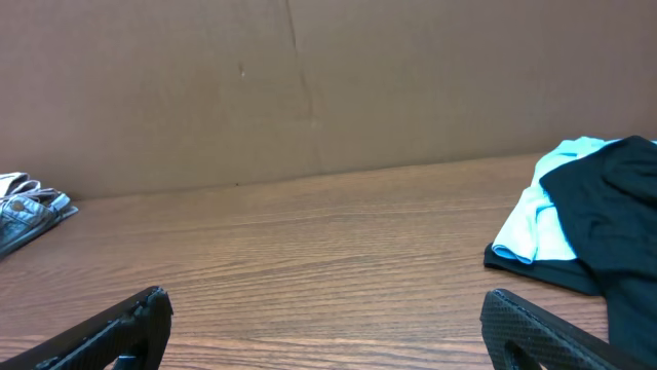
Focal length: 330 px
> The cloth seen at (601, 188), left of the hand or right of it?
Right
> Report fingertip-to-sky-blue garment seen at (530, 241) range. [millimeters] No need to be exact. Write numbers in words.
Three hundred twenty-five millimetres
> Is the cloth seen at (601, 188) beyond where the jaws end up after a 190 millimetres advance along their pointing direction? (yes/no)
Yes
